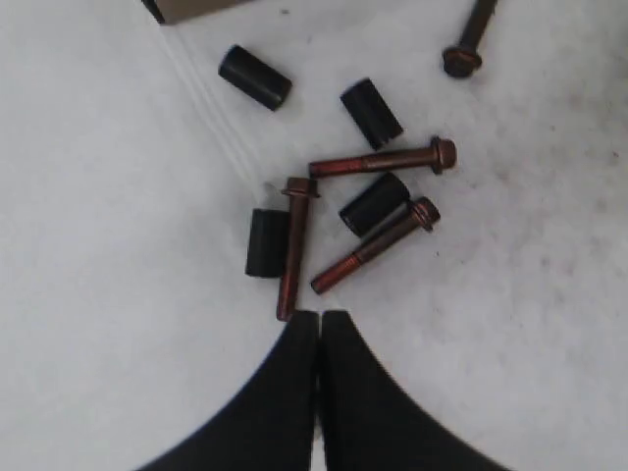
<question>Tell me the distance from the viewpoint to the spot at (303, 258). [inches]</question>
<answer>The camera is 9.9 inches from the spot at (303, 258).</answer>
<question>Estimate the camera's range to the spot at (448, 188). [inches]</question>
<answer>10.1 inches from the camera.</answer>
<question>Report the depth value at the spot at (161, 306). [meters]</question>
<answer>Around 0.247 meters.</answer>
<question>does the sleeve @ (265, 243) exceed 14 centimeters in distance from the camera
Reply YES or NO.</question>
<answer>YES</answer>
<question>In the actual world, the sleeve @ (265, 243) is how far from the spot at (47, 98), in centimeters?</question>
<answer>That's roughly 13.0 centimeters.</answer>
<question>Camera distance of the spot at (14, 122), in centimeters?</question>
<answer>Depth: 24.1 centimeters.</answer>
